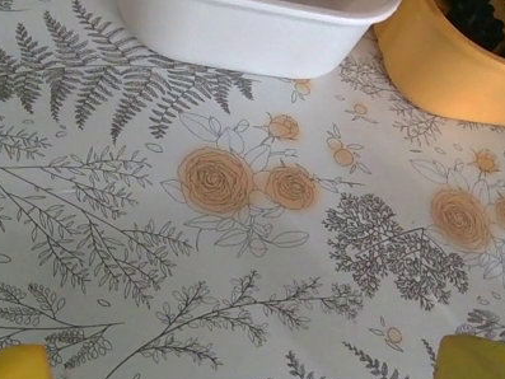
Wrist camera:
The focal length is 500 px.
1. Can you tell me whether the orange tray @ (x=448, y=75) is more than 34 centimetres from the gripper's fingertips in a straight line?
No
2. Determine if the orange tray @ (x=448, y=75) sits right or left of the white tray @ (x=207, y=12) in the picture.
Right
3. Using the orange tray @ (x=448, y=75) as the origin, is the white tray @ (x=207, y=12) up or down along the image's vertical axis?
Up
